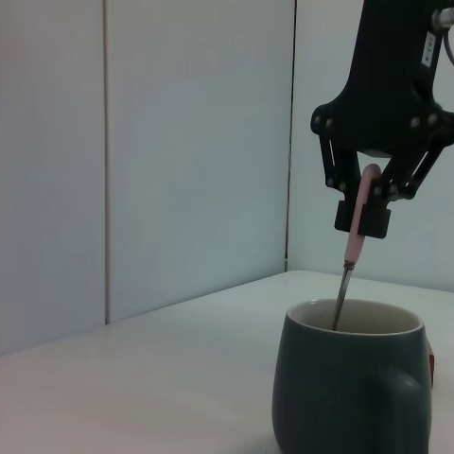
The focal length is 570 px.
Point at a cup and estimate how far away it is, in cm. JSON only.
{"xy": [352, 388], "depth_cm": 28.4}
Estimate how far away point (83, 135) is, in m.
0.561
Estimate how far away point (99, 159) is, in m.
0.582
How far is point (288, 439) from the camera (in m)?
0.310
